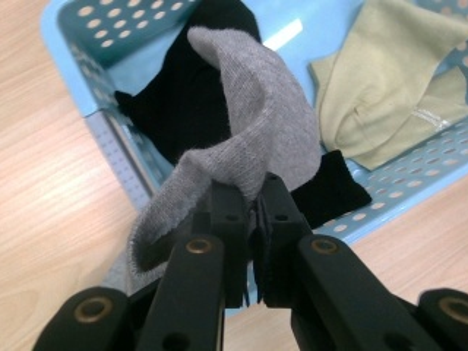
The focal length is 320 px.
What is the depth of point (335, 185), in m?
0.25
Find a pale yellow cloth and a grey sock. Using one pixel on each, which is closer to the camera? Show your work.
Pale yellow cloth: pixel (386, 106), depth ≈ 26.3 cm
Grey sock: pixel (227, 164), depth ≈ 9.7 cm
Depths: 9.7 < 26.3
Closer: grey sock
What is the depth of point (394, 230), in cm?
29.0
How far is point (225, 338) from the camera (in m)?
0.28
